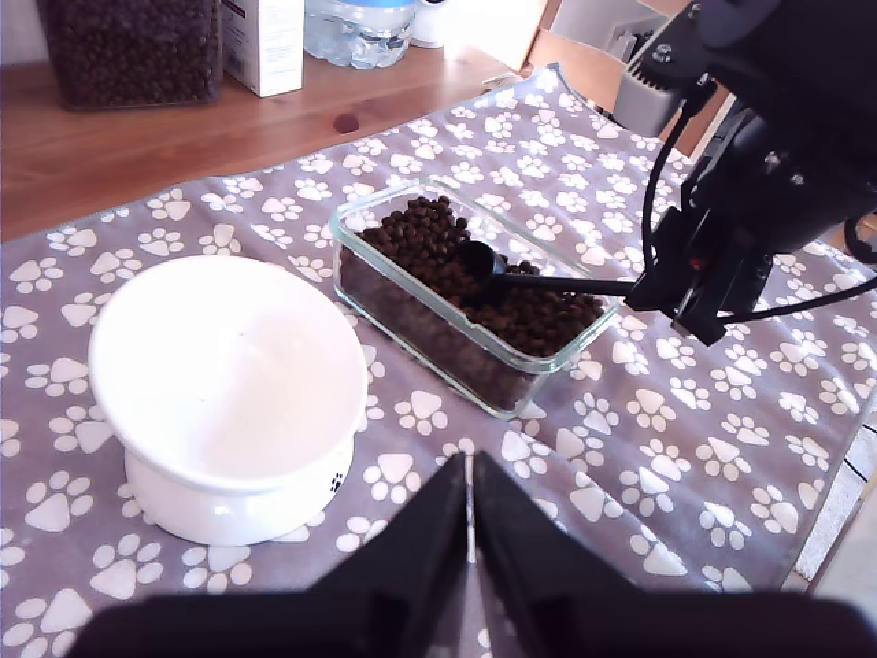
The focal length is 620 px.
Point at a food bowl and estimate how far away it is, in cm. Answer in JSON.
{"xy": [226, 370], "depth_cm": 33.5}
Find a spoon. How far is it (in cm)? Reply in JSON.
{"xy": [528, 278], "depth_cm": 42.6}
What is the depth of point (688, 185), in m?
0.326
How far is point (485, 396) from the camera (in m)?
0.392
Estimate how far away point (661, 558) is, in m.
0.350
